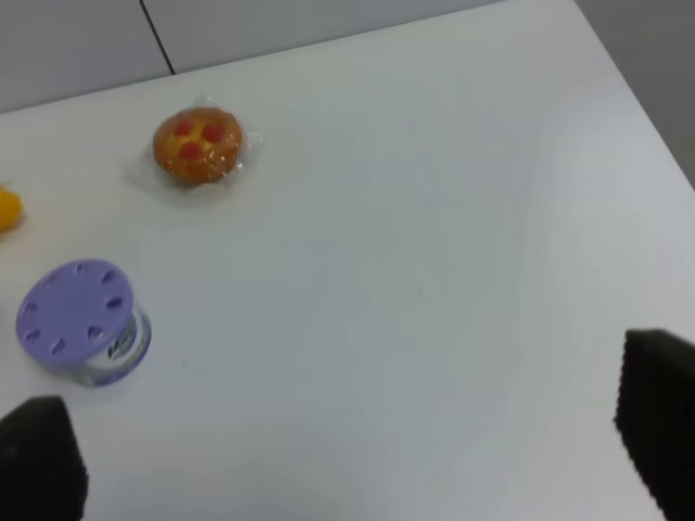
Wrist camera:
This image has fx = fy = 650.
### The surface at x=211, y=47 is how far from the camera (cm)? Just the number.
65.6

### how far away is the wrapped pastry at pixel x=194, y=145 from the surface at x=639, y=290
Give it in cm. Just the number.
36.7

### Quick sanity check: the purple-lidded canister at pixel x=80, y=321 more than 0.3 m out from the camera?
yes

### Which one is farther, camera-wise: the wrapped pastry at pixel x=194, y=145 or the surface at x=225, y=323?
wrapped pastry at pixel x=194, y=145

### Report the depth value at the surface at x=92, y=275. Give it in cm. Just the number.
45.9

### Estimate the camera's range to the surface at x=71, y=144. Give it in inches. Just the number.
24.7

